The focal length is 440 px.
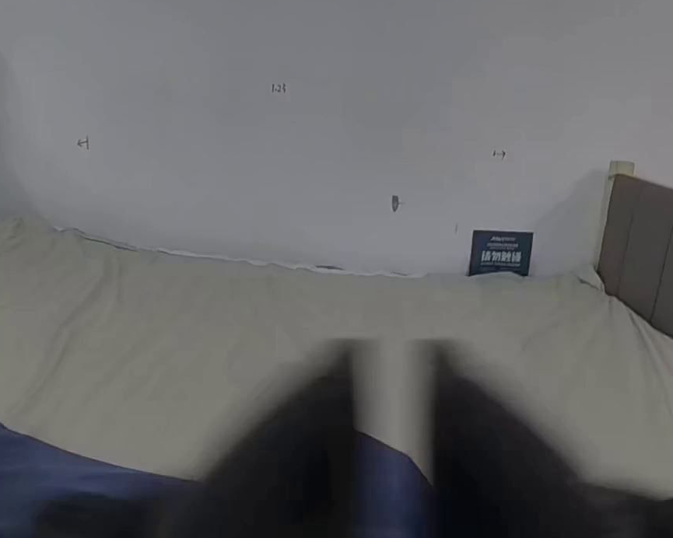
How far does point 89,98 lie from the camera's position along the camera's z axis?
1169 millimetres

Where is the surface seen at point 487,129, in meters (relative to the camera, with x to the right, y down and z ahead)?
(0.398, -0.360, 1.075)

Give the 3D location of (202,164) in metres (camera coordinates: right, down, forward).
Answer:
(-0.382, -0.277, 1.192)

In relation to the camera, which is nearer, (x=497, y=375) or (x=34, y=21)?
(x=497, y=375)

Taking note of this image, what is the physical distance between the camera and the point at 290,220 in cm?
121.6

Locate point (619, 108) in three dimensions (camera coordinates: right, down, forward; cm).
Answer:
(79.5, -41.8, 100.5)

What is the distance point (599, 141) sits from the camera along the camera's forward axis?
104.6 centimetres

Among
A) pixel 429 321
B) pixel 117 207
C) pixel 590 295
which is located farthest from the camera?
pixel 117 207

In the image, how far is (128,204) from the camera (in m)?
1.262

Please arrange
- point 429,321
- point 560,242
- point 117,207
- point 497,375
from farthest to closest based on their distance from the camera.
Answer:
point 117,207
point 560,242
point 429,321
point 497,375

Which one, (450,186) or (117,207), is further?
(117,207)

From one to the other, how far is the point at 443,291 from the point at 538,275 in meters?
0.358

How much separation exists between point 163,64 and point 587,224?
1302 mm

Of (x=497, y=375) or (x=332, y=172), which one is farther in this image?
(x=332, y=172)

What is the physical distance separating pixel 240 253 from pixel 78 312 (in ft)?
1.807

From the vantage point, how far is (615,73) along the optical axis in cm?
97.1

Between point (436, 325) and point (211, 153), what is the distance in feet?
2.489

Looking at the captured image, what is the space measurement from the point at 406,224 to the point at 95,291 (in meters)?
0.792

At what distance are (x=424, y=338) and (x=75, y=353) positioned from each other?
611 mm

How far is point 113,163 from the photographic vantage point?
1227 mm

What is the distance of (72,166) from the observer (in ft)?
4.102

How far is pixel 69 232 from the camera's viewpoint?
3.906ft

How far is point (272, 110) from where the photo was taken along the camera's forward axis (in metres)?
1.119
